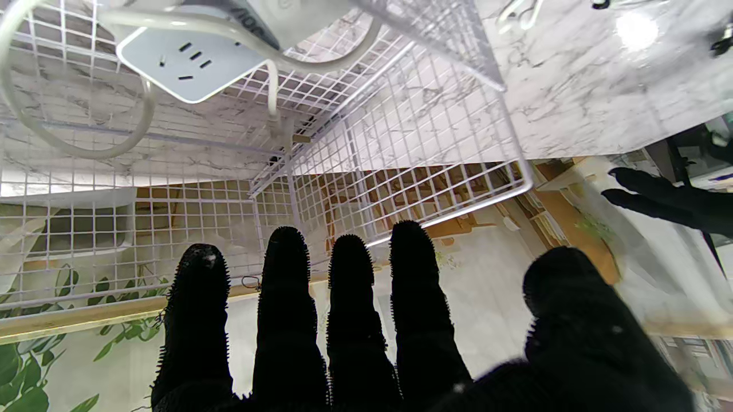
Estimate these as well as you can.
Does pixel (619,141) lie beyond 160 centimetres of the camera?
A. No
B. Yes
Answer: A
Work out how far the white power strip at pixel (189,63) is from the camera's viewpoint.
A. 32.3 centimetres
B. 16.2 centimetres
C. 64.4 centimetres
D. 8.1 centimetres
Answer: B
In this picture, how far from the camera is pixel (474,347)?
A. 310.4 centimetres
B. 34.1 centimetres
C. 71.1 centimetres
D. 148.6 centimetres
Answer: C
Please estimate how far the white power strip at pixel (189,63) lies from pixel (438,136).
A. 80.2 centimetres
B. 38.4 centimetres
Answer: B
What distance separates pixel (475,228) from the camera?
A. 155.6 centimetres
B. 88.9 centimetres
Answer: B
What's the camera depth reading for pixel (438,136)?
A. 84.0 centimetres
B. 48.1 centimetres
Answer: B
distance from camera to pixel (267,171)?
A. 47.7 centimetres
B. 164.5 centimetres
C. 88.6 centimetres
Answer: A
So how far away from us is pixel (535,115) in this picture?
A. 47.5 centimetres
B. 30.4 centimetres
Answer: A
